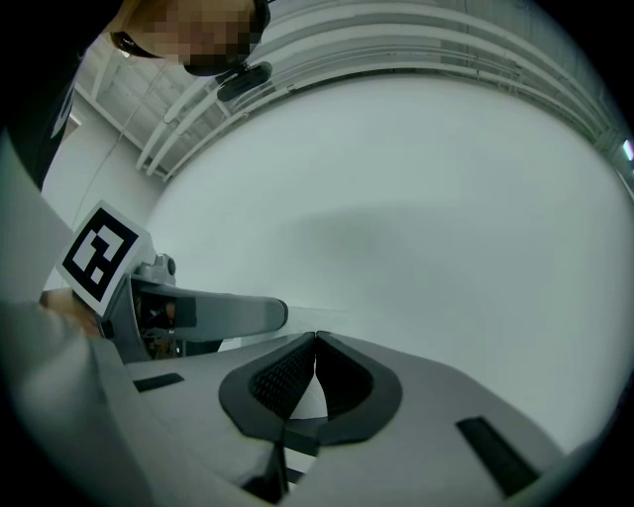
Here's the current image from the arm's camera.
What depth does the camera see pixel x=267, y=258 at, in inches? Maybe 10.2 in.
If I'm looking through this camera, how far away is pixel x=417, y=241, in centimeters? Approximately 18.2 cm.
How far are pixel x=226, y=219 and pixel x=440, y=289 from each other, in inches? About 18.7 in apart.
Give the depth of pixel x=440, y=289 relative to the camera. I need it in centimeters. That's 15.2 cm.
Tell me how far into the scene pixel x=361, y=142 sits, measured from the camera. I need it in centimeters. Roughly 29.8 cm from the viewpoint.
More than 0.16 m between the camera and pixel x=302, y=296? Yes
